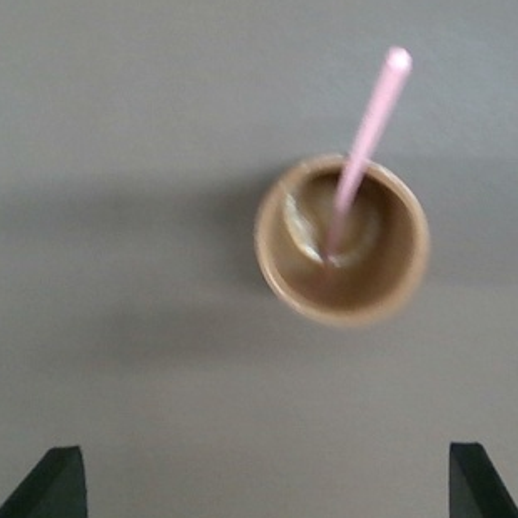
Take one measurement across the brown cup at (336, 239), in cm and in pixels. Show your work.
Physical span ≈ 8.8 cm
Opposite edges: (258, 213), (424, 268)
Apparent span = √((424 - 258)² + (268 - 213)²) = 175 px
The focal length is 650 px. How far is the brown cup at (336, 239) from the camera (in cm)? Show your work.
Depth = focal length · physical span / apparent span = 650 · 8.8 / 175 = 32.7 cm
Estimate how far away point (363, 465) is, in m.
0.453
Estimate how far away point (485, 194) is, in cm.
43.2
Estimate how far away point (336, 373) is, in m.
0.446
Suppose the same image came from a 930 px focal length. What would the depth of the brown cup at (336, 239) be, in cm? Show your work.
Depth = focal length · physical span / apparent span = 930 · 8.8 / 175 = 46.8 cm
